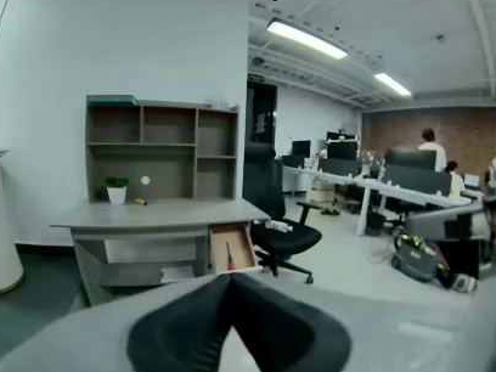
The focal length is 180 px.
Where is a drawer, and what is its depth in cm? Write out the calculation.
Location: (231, 241)
Endpoints: (210, 249), (251, 246)
Span in the image = √((251 - 210)² + (249 - 246)²) = 41 px
True span ≈ 20.5 cm
Distance = focal length × true span / span in the image = 180 × 20.5 / 41 = 90.0 cm
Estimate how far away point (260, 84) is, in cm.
392.5
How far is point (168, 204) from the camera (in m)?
1.004
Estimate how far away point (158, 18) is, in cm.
92.4
